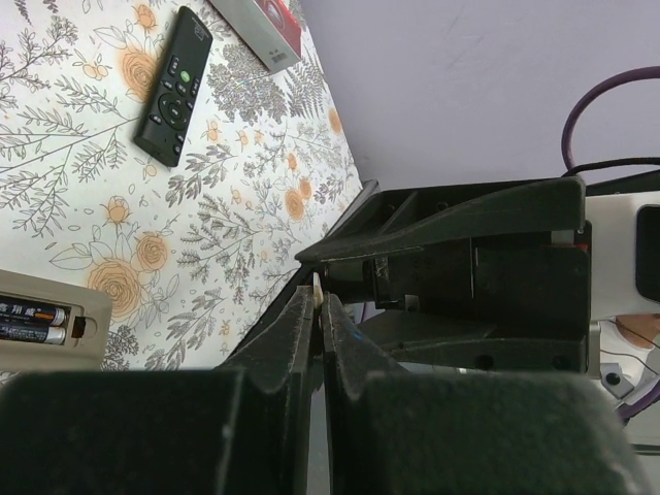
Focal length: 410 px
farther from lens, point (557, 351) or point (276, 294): Point (276, 294)
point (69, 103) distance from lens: 26.2 cm
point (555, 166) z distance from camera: 63.3 cm
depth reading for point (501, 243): 19.1 cm
